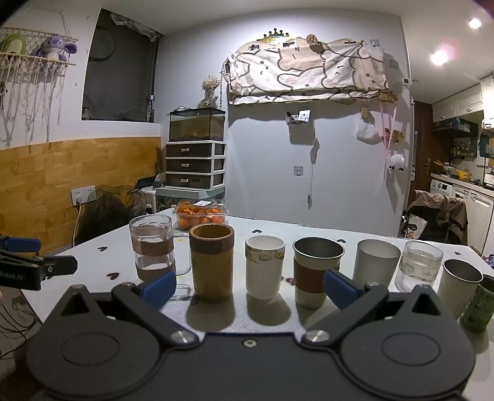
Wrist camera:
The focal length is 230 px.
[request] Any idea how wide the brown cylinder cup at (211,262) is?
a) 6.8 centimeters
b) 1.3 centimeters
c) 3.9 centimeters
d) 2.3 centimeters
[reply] a
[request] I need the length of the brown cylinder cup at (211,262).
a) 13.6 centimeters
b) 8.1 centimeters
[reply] a
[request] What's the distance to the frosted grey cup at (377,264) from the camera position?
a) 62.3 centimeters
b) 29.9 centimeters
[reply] b
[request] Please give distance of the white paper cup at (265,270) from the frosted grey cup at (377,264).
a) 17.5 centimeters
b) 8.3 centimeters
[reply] a
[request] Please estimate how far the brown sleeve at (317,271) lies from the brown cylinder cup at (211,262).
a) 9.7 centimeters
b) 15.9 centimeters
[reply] b
